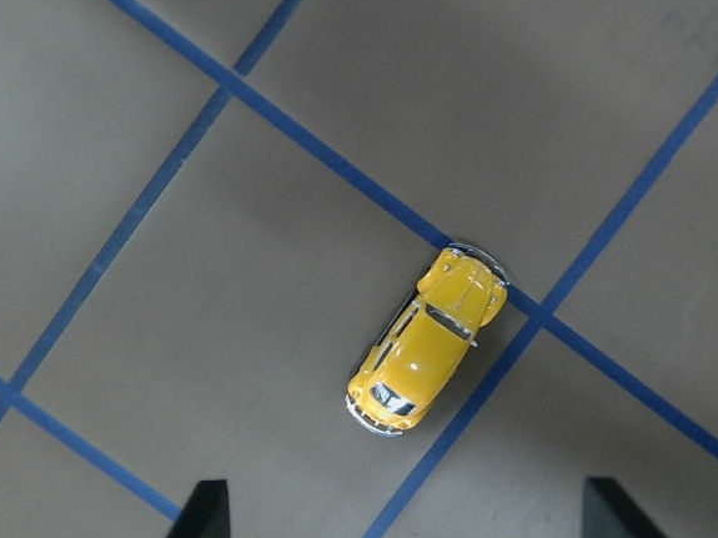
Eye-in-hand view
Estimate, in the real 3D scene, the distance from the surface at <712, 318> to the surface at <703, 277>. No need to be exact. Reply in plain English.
Going straight from the surface at <712, 318> to the surface at <703, 277> covers 3 cm.
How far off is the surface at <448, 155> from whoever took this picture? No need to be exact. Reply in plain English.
In camera coordinates, the surface at <448, 155> has a depth of 36 cm.
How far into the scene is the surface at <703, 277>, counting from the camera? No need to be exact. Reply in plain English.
Measured from the camera, the surface at <703, 277> is 36 cm away.
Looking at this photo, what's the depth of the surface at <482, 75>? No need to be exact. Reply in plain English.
The surface at <482, 75> lies at roughly 36 cm from the camera.
